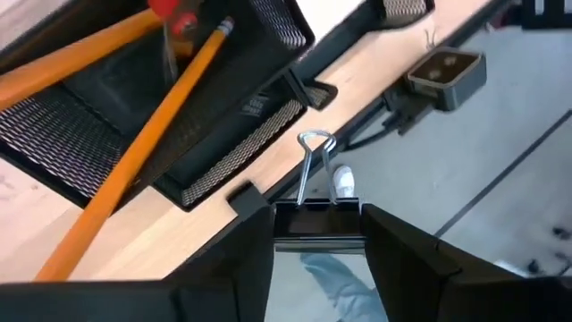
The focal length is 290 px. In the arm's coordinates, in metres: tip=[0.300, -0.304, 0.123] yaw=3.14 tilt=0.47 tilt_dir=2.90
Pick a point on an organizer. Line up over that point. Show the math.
Organizer: pixel (237, 142)
Where the gripper would land: (315, 214)
Offset right in the picture ≈ 0.004 m
Offset up in the picture ≈ -0.014 m, after correcting for the viewing angle (in raw pixels, the point is above the landing spot)
Picture right, in the arm's axes = (cos(yaw), sin(yaw)) = (cos(3.14), sin(3.14)) = (-1.000, 0.002)
Picture up, in the arm's axes = (-sin(yaw), cos(yaw)) = (-0.002, -1.000)
Move = offset right × picture right + offset up × picture up = 0.004 × (-1.000, 0.002) + (-0.014) × (-0.002, -1.000) = (-0.004, 0.014) m
Goal = tip + move = (0.300, -0.304) + (-0.004, 0.014) = (0.296, -0.290) m
Distance to move = √((-0.004)² + 0.014²) = 0.015 m
Already lined up (within 0.02 m)? 0.015 < 0.02, so yes
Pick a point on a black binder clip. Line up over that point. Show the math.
Black binder clip: pixel (318, 220)
Where the gripper would land: (315, 214)
Offset right in the picture ≈ -0.003 m
Offset up in the picture ≈ 0.003 m
Picture right, in the arm's axes = (cos(yaw), sin(yaw)) = (cos(3.14), sin(3.14)) = (-1.000, 0.002)
Picture up, in the arm's axes = (-sin(yaw), cos(yaw)) = (-0.002, -1.000)
Move = offset right × picture right + offset up × picture up = -0.003 × (-1.000, 0.002) + 0.003 × (-0.002, -1.000) = (0.003, -0.003) m
Goal = tip + move = (0.300, -0.304) + (0.003, -0.003) = (0.303, -0.307) m
Distance to move = √(0.003² + (-0.003)²) = 0.004 m
Already lined up (within 0.02 m)? 0.004 < 0.02, so yes
